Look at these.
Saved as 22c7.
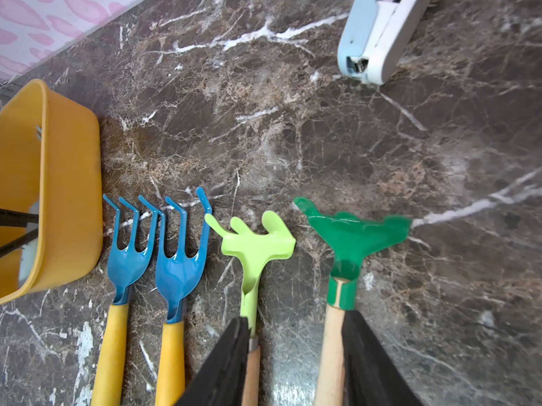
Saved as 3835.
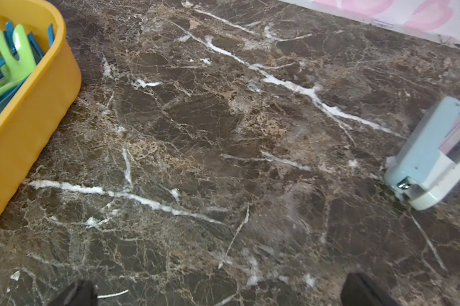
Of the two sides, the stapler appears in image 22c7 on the right.
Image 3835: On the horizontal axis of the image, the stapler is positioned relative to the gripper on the right.
